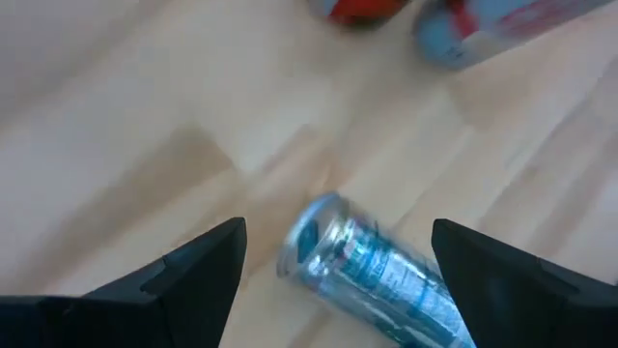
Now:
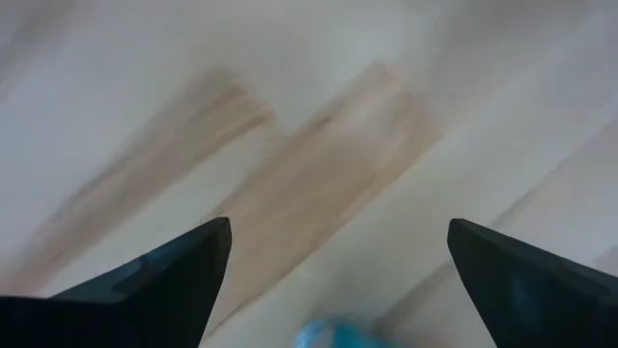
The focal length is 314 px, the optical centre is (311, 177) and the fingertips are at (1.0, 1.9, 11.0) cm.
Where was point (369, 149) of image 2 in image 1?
[303, 186]
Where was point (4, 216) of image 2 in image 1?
out of view
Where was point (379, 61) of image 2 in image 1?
[306, 124]
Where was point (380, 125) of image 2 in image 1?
[310, 168]
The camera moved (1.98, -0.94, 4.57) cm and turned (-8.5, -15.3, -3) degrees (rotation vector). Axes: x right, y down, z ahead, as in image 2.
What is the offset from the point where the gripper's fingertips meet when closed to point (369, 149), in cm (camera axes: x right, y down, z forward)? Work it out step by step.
Match in image 1: (303, 186)
Lens distortion: small
Corrected for the turn = (303, 186) rotated by (8.5, 15.3, 3) degrees = (390, 140)
Parallax in x = 390 - 369 = 21 px
Pixels from centre = 390 - 311 = 79 px
Depth = (focal length * move right - pixels from centre * move ahead) / parallax = (314 * 1.98 - 79 * 4.57) / 21 = (621.72 - 361.03) / 21 = 260.69 / 21 = 12.4 cm
Right of the camera = (x - centre x) * depth / focal length = (369 - 311) * 12.4 / 314 = 2.3 cm
Down from the camera = (y - centre y) * depth / focal length = (149 - 177) * 12.4 / 314 = -1.1 cm
From the fingertips = (right, down, depth) - fingertips = (2.3, -1.1, 12.4) - (1.0, 1.9, 11.0) = (1.3, -3.0, 1.4) cm
Would the fingertips close on that exact spot? no
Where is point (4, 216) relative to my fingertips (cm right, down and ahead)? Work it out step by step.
Match in image 1: out of view, so can't triangulate
Estimated depth ≈ 13.2 cm
Right of the camera ≈ -13.1 cm
Down from the camera ≈ 1.7 cm
From the fingertips = (right, down, depth) - fingertips = (-13.1, 1.7, 13.2) - (1.0, 1.9, 11.0) = (-14.1, -0.2, 2.2) cm
Would the fingertips close on that exact spot? no
